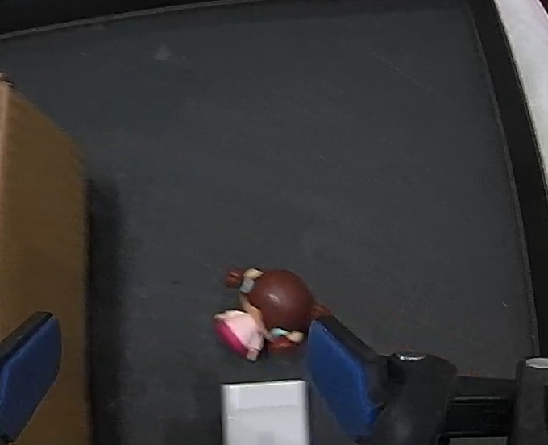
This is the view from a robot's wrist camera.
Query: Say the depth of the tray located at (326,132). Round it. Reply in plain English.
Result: The tray located at (326,132) lies at roughly 12 inches from the camera.
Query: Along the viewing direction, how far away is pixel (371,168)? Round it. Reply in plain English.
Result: Pixel (371,168) appears at a camera distance of 12 inches.
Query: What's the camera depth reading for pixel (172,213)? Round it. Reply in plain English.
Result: Seen from the camera, pixel (172,213) lies at a depth of 12 inches.
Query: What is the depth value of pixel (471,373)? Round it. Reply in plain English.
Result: By my estimate, pixel (471,373) is 11 inches from the camera.
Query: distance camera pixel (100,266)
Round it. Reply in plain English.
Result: The estimated depth of pixel (100,266) from the camera is 12 inches.
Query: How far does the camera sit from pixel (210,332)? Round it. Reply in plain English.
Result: Relative to the camera, pixel (210,332) sits at a depth of 11 inches.
